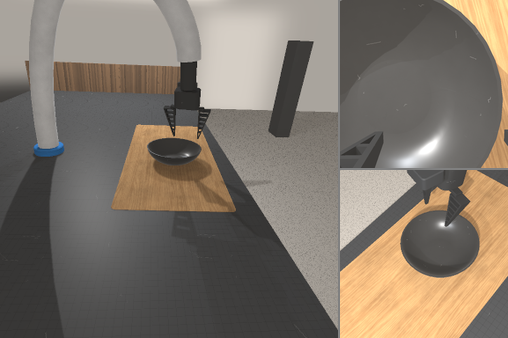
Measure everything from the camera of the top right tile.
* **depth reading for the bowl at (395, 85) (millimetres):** 207
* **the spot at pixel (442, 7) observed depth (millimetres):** 168
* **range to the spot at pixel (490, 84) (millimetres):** 174
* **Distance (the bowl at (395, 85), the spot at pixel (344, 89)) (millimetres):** 47
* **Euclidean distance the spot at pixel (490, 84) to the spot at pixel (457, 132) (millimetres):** 52
